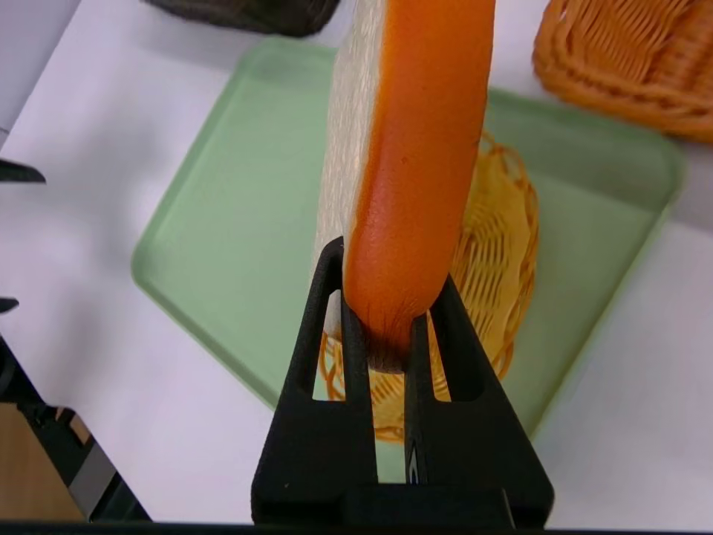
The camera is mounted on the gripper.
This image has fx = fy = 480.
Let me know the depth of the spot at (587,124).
about 11.8 in
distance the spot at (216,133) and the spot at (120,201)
about 5.7 in
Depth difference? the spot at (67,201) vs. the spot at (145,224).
about 3.2 in
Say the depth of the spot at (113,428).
about 16.8 in
